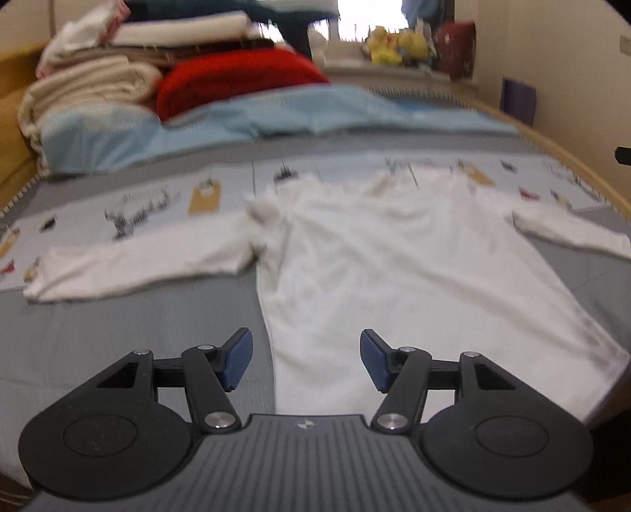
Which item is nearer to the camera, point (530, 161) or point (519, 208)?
point (519, 208)

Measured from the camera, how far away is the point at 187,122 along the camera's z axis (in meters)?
0.767

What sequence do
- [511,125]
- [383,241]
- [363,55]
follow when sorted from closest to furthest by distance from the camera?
[383,241] → [511,125] → [363,55]

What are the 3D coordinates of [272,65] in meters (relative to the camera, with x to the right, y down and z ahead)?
(-0.105, -0.578, 0.718)

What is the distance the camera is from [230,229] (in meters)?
0.453

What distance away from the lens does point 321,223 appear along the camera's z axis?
0.425 meters

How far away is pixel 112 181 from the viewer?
2.109 feet

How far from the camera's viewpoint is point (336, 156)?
2.145 feet

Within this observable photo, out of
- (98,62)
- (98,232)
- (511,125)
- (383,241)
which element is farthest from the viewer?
(511,125)

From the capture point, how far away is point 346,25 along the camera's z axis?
1659 mm

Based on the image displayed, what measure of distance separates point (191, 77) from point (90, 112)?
0.333m

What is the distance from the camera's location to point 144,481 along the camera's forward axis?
36mm

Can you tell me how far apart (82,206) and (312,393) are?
689 millimetres

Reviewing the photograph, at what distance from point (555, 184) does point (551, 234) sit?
32.9cm

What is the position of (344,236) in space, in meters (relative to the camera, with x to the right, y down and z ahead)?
(0.049, -0.037, 0.403)

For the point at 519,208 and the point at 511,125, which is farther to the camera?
the point at 511,125

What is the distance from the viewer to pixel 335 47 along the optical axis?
1681 mm

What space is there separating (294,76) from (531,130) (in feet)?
3.130

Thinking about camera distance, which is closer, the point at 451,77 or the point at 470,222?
the point at 470,222

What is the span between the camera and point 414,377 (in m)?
0.079

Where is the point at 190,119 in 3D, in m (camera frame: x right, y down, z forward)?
(-0.357, -0.434, 0.764)

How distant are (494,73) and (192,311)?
5.796 feet

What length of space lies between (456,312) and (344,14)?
2.296 metres
